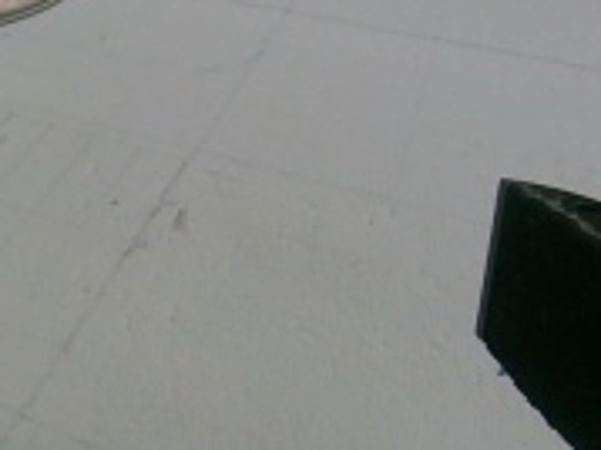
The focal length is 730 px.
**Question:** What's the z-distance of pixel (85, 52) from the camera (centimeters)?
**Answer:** Somewhere near 32.3 cm.

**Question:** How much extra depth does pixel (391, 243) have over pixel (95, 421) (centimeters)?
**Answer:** Depth difference is 6.5 cm.

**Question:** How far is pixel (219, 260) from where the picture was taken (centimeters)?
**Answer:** Close to 23.8 cm.

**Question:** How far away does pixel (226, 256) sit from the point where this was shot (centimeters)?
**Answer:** Depth: 24.0 cm.

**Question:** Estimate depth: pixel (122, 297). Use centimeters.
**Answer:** Roughly 22.1 cm from the viewpoint.

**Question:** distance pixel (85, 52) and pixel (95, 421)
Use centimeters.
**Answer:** Best guess: 19.3 cm.

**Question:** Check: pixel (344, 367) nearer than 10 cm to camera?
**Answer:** No

